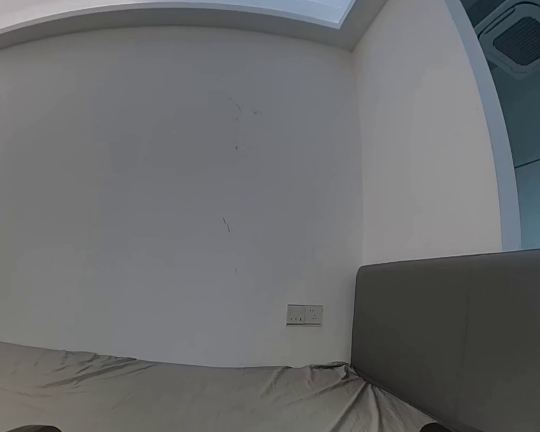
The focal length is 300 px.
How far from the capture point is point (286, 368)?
1.27 m

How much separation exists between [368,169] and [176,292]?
1131 millimetres

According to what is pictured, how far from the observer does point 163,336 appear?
48.09 inches

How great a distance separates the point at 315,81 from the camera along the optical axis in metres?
1.68

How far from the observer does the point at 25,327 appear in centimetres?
108.0

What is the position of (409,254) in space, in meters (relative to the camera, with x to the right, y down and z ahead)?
(0.547, 0.131, 1.109)

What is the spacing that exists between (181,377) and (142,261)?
55.3 cm

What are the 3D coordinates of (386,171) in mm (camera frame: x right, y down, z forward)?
(537, -220, 1353)

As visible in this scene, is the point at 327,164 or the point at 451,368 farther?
the point at 327,164

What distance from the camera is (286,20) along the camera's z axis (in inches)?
63.07

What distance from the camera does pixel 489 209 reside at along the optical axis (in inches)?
29.27

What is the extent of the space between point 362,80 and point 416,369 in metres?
1.52

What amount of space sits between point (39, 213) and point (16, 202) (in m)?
0.17

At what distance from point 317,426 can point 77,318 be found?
3.755 feet

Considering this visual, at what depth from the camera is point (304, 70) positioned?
1680 millimetres

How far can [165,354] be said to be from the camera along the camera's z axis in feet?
3.95

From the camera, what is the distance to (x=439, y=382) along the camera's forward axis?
28.33 inches

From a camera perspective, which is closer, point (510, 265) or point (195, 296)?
point (510, 265)

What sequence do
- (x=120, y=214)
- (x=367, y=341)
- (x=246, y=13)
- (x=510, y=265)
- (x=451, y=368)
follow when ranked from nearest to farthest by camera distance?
(x=510, y=265), (x=451, y=368), (x=367, y=341), (x=120, y=214), (x=246, y=13)

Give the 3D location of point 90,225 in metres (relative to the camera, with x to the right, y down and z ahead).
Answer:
(-0.838, 0.011, 1.262)

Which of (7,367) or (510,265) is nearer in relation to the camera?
(510,265)

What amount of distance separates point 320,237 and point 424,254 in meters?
0.55

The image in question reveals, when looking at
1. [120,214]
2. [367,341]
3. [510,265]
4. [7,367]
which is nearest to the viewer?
[510,265]
